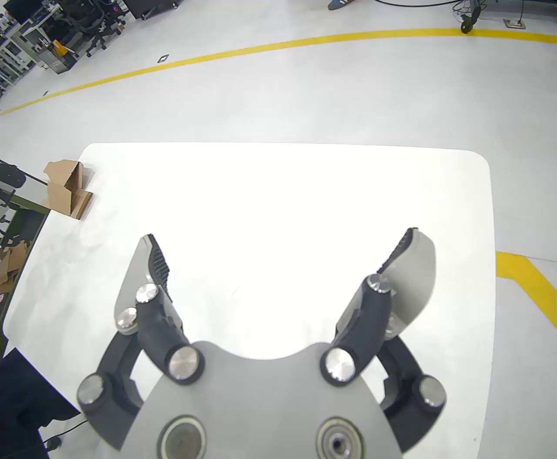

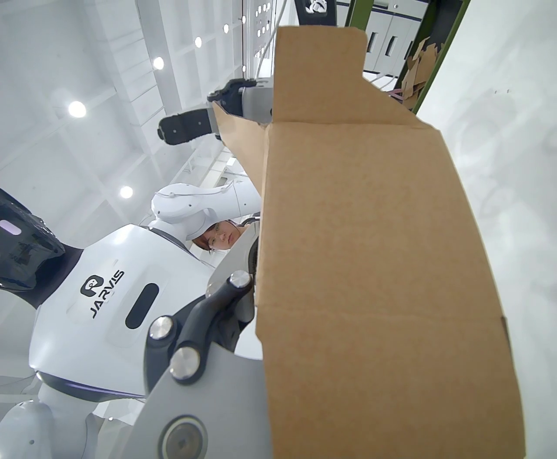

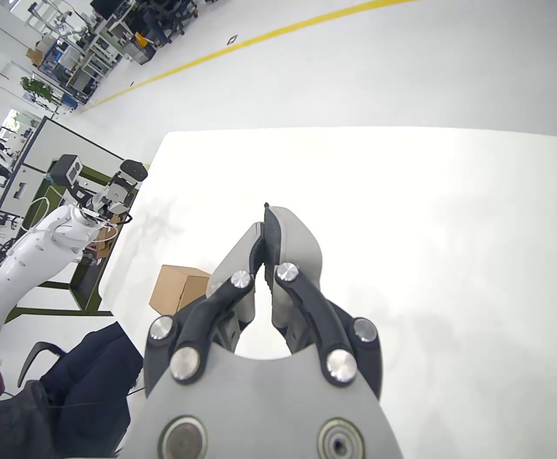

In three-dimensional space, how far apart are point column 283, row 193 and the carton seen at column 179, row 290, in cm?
25
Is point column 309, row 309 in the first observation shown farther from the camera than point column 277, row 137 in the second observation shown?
yes
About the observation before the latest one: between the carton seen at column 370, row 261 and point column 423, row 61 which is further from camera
point column 423, row 61
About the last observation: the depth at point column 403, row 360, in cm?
23
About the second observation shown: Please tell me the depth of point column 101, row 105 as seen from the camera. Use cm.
361
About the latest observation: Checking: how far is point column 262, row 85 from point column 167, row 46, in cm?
277
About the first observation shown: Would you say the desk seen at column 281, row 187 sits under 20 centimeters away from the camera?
no
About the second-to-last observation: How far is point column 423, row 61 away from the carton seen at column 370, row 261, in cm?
98
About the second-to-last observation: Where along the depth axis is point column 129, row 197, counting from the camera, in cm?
415
